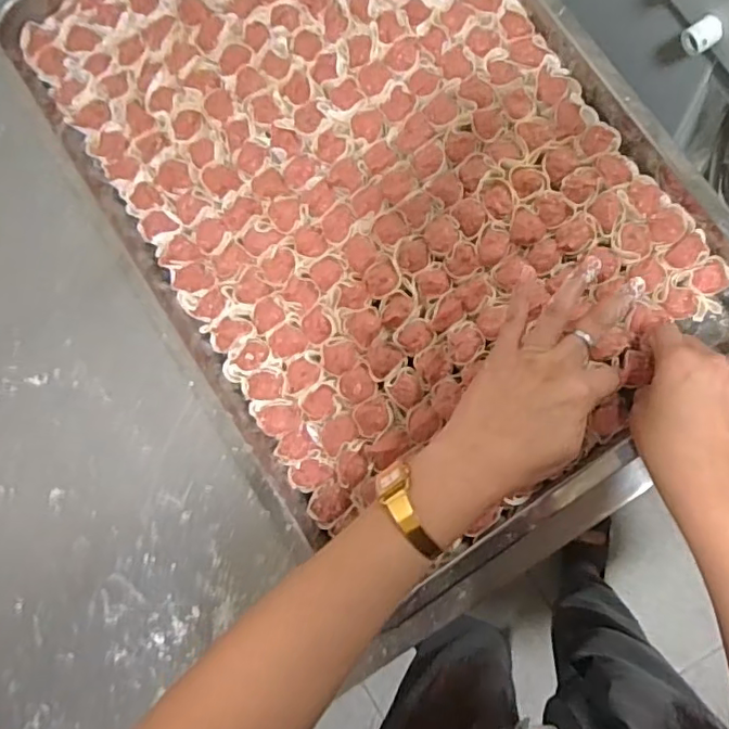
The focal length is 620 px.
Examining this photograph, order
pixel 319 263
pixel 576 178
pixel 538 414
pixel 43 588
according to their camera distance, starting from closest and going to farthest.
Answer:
pixel 538 414
pixel 576 178
pixel 319 263
pixel 43 588

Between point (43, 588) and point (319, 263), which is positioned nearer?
point (319, 263)

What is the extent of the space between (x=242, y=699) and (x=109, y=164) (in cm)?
42.7

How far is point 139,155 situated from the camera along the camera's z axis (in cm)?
53.8

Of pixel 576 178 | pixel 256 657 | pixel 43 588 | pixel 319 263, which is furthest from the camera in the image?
pixel 43 588

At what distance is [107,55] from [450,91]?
282 mm

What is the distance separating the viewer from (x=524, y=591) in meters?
1.160

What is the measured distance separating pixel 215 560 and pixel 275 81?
0.383 m

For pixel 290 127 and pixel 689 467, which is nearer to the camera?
pixel 689 467

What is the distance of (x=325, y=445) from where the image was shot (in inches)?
18.61

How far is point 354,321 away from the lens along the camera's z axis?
479 millimetres

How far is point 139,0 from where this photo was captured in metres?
0.552

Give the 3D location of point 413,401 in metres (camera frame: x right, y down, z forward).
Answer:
(0.040, 0.027, 0.460)

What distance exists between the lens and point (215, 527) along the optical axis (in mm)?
526

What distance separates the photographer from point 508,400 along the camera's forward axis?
356mm

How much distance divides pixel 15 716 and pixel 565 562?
2.953ft

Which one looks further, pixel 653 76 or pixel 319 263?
pixel 653 76

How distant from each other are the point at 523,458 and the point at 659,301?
174mm

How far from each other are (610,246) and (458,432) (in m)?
0.196

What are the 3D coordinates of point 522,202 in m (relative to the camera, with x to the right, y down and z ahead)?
(0.121, -0.123, 0.452)

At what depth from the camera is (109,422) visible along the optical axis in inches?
21.98

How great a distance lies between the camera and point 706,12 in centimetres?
47.8

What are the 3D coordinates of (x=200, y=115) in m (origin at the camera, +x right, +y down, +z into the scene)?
(-0.125, -0.200, 0.532)
